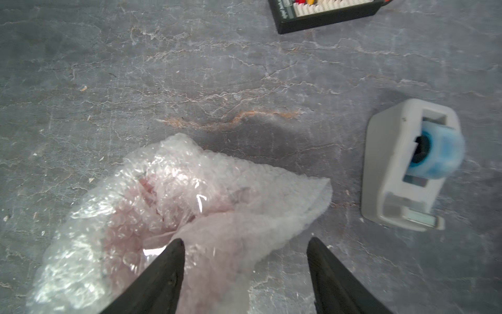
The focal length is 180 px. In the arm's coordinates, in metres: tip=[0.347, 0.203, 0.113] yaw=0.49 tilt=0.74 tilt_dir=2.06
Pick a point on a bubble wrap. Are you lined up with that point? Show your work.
Bubble wrap: pixel (164, 180)
Where the gripper would land if it went straight down: (247, 228)
Offset right in the picture: about -0.053 m
Offset up in the picture: about 0.036 m
Picture right, in the arm's axes = (cos(yaw), sin(yaw)) = (cos(0.49), sin(0.49)) = (0.882, 0.471)
Picture up, in the arm's axes = (-sin(yaw), cos(yaw)) = (-0.471, 0.882)
Move = offset right * picture right + offset up * picture up = -0.053 * (0.882, 0.471) + 0.036 * (-0.471, 0.882) = (-0.064, 0.007) m
New position = tip + move = (0.347, 0.203) + (-0.064, 0.007) = (0.283, 0.210) m
Length of the move = sqrt((-0.064)^2 + 0.007^2) = 0.064 m
Lined up (within 0.02 m)? 0.064 >= 0.02, so no
